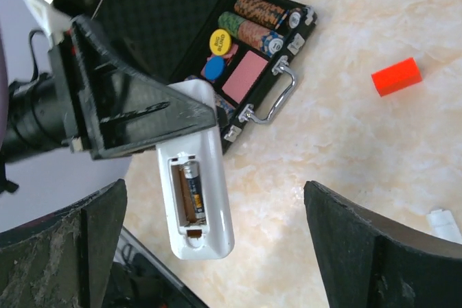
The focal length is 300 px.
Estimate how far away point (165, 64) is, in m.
0.641
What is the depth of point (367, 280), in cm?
8.5
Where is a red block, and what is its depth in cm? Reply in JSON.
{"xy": [399, 76], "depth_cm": 36.9}
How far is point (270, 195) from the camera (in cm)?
46.8
